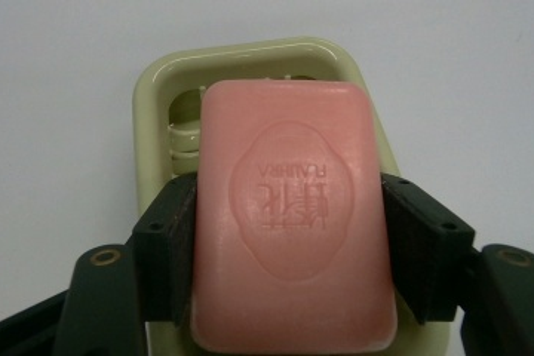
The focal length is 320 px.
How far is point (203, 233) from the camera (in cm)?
7.5
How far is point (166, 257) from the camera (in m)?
0.065
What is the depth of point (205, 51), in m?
0.122
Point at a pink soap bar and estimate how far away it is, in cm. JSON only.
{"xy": [294, 288], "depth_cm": 7.0}
